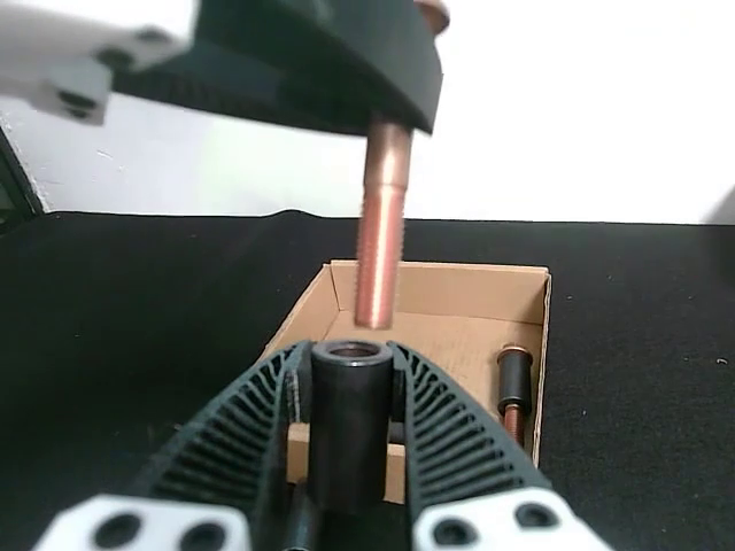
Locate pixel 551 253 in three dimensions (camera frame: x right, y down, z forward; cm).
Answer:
(14.7, -1.1, 40.4)

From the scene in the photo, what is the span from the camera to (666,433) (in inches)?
10.17

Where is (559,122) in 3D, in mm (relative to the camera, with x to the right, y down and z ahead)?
(151, -110, 397)

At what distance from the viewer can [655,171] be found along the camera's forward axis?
15.36 inches

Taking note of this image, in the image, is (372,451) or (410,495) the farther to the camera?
(372,451)

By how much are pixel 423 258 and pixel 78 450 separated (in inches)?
10.99

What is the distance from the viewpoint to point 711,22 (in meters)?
0.333

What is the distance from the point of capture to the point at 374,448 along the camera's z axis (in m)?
0.124

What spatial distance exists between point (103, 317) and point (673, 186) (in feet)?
1.540

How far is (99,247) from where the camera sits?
0.574 m

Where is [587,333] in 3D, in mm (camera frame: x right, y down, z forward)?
(141, 41, 325)

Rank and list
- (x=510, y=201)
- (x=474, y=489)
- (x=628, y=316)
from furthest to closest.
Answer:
(x=510, y=201)
(x=628, y=316)
(x=474, y=489)

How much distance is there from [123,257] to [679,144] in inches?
20.02

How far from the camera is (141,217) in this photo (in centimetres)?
62.5

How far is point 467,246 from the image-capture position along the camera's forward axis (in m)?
0.435

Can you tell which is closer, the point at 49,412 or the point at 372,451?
the point at 372,451

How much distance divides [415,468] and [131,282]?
18.15 inches

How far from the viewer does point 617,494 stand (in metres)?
0.239

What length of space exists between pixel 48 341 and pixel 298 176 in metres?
0.259

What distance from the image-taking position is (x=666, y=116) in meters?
0.370

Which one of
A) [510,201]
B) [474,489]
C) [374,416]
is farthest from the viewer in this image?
[510,201]

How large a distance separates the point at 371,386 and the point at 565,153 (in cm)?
34.7

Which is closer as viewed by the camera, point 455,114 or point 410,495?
point 410,495
